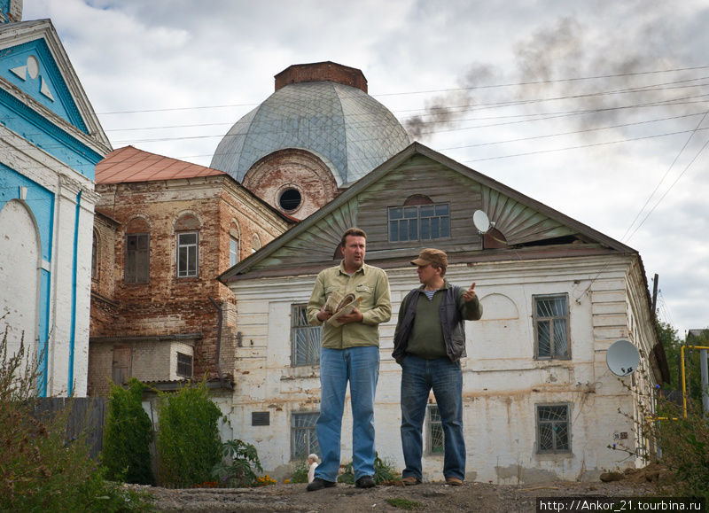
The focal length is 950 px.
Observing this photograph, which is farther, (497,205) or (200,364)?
(200,364)

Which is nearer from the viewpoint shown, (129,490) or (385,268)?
(129,490)

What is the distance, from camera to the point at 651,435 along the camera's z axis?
7906mm

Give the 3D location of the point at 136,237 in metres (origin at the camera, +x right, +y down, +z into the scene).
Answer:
(-6.79, -0.61, 29.58)

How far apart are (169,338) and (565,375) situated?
43.8ft

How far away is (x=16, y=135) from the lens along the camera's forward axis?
19453mm

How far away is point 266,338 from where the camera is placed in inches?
790

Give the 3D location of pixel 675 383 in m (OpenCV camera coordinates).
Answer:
(15.33, 6.05, 45.22)

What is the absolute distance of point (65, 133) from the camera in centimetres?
2094

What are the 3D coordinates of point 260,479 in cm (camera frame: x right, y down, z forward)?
(-183, 432, 1834)

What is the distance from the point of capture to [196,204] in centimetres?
2942

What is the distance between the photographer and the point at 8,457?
261 inches

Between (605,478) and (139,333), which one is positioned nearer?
(605,478)

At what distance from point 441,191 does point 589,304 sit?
4104 millimetres

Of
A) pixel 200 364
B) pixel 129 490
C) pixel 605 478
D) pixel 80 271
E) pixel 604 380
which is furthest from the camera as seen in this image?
pixel 200 364

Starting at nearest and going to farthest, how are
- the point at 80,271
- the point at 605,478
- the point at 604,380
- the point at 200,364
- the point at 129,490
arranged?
the point at 129,490 < the point at 605,478 < the point at 604,380 < the point at 80,271 < the point at 200,364

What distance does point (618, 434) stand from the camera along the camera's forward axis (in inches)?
689

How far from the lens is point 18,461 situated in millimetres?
6773

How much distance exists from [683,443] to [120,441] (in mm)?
12825

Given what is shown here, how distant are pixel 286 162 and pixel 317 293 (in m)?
27.2

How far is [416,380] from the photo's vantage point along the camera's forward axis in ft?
28.1

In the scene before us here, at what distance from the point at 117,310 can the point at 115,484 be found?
21854mm

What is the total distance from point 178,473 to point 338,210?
6.78 metres
